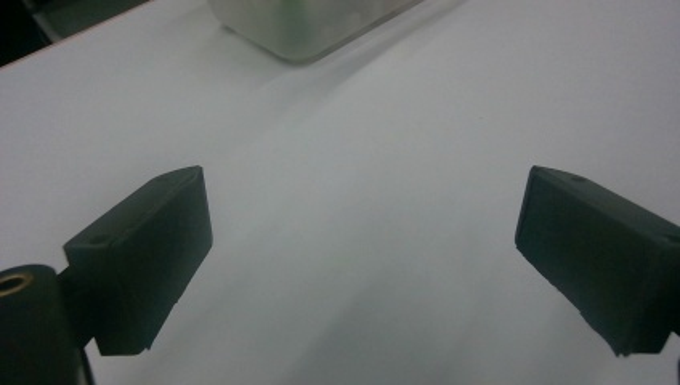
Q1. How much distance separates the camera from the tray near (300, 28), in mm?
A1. Around 227 mm.

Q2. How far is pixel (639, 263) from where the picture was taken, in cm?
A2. Around 6.2 cm.

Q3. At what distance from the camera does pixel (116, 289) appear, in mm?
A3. Around 65 mm.

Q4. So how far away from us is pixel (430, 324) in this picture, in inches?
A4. Around 5.0 in.

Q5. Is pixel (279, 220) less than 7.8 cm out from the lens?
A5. No.

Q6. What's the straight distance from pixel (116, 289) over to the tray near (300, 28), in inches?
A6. Around 8.1 in.

